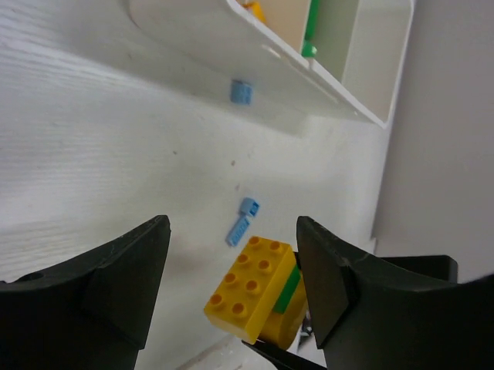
If the robot collected items in top-down order as shown in the photo, which of the yellow brick at 241,304 or the small blue brick at 237,233 would be collected earlier? The small blue brick
If objects were handed over in order from the top of the image to the bottom, which of the yellow brick at 241,304 or the small blue brick at 237,233 would be handed over last? The yellow brick
